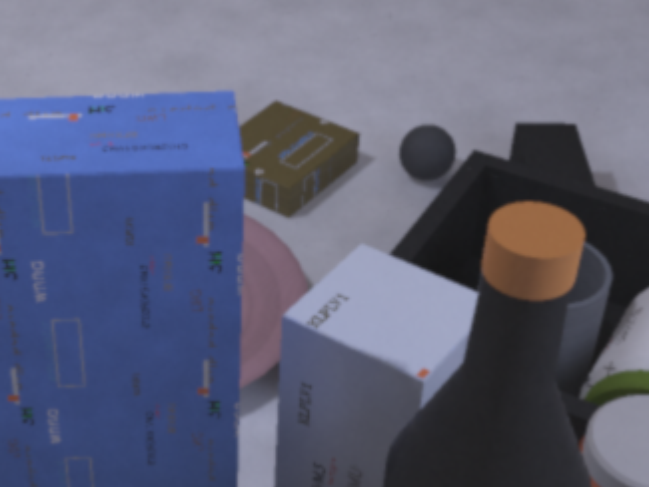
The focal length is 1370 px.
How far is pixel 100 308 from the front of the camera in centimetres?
51.1

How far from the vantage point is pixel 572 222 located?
45.2 cm

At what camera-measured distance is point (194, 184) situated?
0.482 m

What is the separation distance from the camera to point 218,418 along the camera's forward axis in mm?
554

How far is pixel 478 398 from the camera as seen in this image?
0.478 meters
